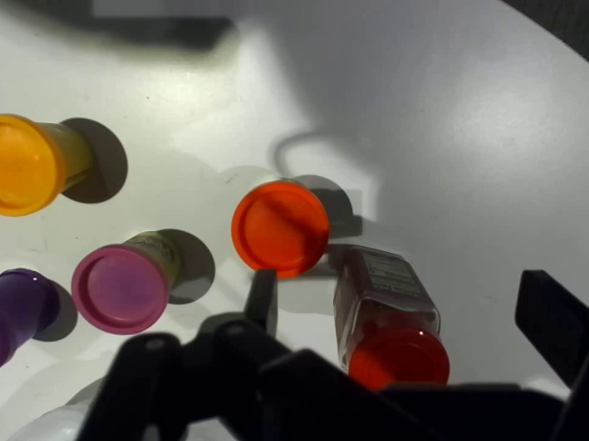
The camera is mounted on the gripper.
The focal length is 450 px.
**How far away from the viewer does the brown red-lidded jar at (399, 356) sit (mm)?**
Looks like 188mm.

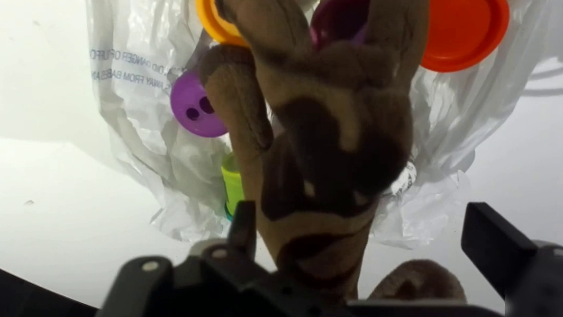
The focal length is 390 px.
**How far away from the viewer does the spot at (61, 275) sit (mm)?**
Looks like 554mm.

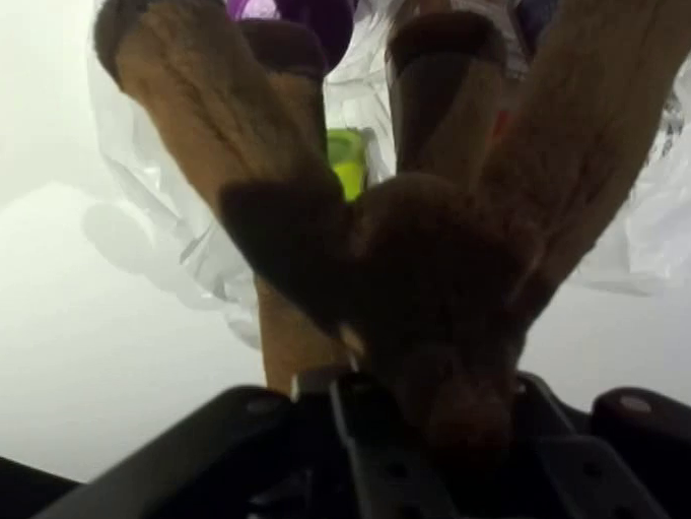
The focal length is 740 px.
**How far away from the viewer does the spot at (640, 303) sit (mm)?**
Looks like 486mm.

